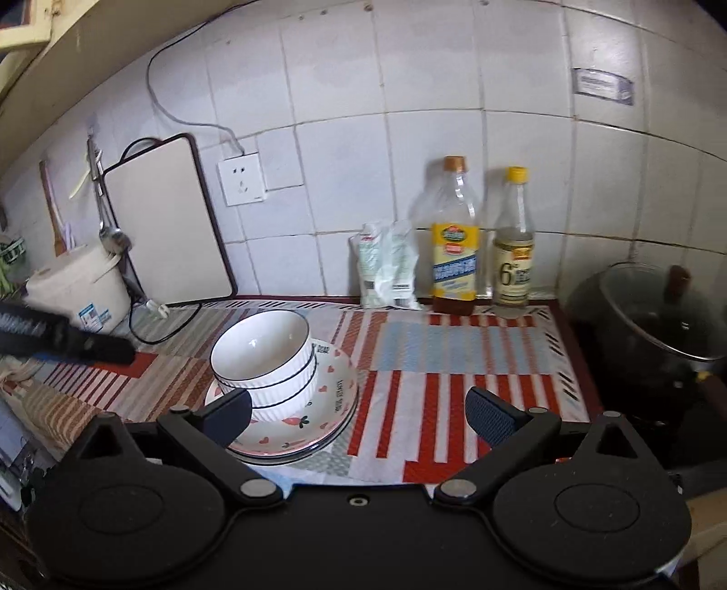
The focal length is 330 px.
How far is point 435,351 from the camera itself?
489 millimetres

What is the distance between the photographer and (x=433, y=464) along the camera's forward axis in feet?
1.108

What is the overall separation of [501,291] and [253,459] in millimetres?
435

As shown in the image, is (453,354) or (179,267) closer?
(453,354)

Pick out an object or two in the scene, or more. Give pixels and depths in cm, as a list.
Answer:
- bowls (264, 359): 38.6 cm

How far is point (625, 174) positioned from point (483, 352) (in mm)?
403

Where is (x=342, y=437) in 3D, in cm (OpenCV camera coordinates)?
(-1.6, 14.9, 38.6)

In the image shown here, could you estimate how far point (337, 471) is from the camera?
13.64 inches

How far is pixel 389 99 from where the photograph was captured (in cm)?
43.5

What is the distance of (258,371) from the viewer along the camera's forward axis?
37.7 cm

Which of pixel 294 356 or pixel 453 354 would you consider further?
pixel 453 354

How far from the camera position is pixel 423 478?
1.067 ft

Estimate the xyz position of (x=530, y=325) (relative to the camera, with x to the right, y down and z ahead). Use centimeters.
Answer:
(28.8, 2.0, 50.5)

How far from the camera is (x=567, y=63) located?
32.4 centimetres

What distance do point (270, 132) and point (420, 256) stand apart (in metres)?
0.338

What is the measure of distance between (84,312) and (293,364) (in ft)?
1.946

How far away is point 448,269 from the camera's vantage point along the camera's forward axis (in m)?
0.516

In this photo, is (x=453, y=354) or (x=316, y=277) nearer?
(x=453, y=354)
